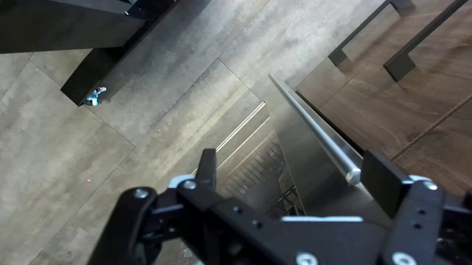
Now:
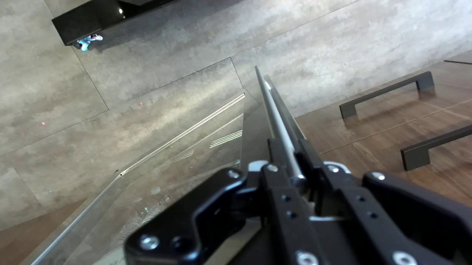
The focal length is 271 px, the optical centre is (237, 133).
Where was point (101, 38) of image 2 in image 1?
[105, 89]
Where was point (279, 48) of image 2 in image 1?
[257, 31]
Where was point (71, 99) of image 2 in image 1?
[102, 150]
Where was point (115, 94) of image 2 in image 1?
[135, 131]
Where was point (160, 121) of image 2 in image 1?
[182, 139]
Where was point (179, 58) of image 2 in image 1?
[175, 78]
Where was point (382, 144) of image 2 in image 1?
[373, 71]
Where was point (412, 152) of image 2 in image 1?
[393, 63]
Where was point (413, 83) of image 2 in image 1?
[388, 6]
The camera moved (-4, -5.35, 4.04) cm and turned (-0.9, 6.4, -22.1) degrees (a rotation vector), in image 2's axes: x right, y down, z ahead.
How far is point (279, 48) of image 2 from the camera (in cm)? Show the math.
Match in image 1: (257, 31)
Lens distortion: small
Corrected for the turn = (257, 31) rotated by (0.9, -6.4, 22.1) degrees = (265, 36)
Disparity in x = 265 − 279 = -14 px
Pixels from centre = 265 − 237 = 28 px
Depth = (focal length × move right − pixels from centre × move ahead) ÷ disparity = (271 × (-4) − 28 × 4.04) ÷ (-14) = (-1084 − 113.12) ÷ (-14) = -1197.12 ÷ (-14) = 85.5 cm
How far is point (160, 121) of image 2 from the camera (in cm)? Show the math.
Match in image 1: (182, 139)
Lens distortion: small
Corrected for the turn = (182, 139) rotated by (0.9, -6.4, 22.1) degrees = (153, 107)
Disparity in y = 107 − 121 = -14 px
Pixels from centre = 107 − 133 = -26 px
Depth = (focal length × move down − pixels from centre × move ahead) ÷ disparity = (271 × (-5.35) − (-26) × 4.04) ÷ (-14) = (-1449.85 − (-105.04)) ÷ (-14) = -1344.81 ÷ (-14) = 96.1 cm
